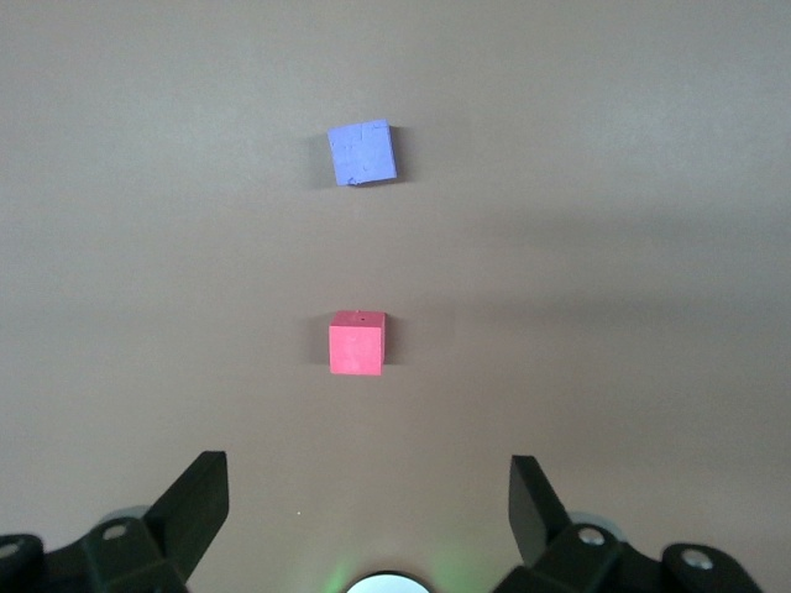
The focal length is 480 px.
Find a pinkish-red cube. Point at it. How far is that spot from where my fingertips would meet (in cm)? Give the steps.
Where the fingertips would meet: pixel (369, 482), depth ≈ 16.4 cm
Pinkish-red cube: pixel (356, 344), depth ≈ 55.0 cm
Ahead = object depth − fingertip depth = 55.0 − 16.4 = 38.6 cm
Right of the fingertips ≈ -3.9 cm
Down from the fingertips ≈ -1.4 cm
Total distance = √(ahead² + right² + down²) = √(38.6² + (-3.9)² + (-1.4)²) = 38.8 cm
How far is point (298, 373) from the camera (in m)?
0.625
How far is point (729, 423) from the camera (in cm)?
62.2
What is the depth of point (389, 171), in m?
0.501
